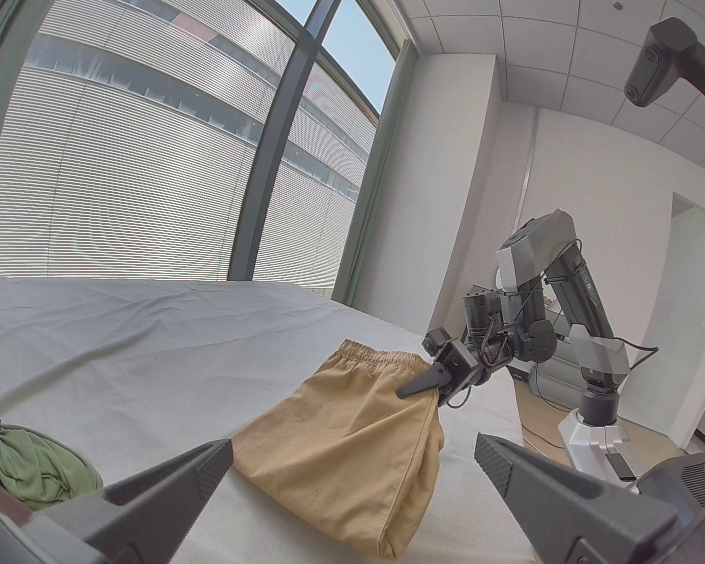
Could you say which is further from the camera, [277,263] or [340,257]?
[340,257]

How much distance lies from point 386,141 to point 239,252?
1.61 m

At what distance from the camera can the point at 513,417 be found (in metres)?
0.62

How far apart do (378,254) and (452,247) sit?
2.110 feet

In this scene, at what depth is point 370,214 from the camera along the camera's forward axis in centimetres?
227.5

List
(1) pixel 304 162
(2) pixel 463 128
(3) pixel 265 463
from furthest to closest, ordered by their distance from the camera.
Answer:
(2) pixel 463 128
(1) pixel 304 162
(3) pixel 265 463

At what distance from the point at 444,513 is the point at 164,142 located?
1572mm

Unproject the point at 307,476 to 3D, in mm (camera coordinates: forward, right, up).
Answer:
(227, -48, -205)

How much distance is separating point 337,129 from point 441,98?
3.456 ft

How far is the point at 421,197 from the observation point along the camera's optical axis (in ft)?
7.08

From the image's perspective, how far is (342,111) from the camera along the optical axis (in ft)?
6.32

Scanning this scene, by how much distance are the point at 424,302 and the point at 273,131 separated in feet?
5.52

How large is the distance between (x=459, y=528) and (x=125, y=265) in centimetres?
143.9

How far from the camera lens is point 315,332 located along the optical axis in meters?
0.90

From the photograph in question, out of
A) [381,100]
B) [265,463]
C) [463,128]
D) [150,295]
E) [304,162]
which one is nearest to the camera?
[265,463]

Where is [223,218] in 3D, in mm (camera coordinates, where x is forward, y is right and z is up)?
(1391, -736, 378)

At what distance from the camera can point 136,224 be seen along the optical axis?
96.1cm

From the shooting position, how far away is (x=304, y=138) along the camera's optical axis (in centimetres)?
166.1

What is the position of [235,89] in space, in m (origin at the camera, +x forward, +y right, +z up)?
(1.188, -0.634, 1.077)

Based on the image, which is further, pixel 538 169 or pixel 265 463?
pixel 538 169

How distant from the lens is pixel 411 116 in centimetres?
217.9

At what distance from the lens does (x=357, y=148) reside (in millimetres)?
2193

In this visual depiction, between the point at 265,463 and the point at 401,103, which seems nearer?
the point at 265,463
